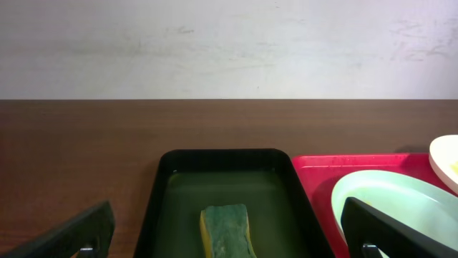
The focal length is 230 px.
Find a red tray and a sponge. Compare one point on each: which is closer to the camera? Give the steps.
Red tray: at (320, 169), depth ≈ 38.4 cm
Sponge: at (225, 228), depth ≈ 25.0 cm
Compare the depths: 25.0 < 38.4
Closer to the camera: sponge
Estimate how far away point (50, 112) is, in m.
0.530
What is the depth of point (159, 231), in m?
0.272
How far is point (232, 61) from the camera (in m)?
0.580
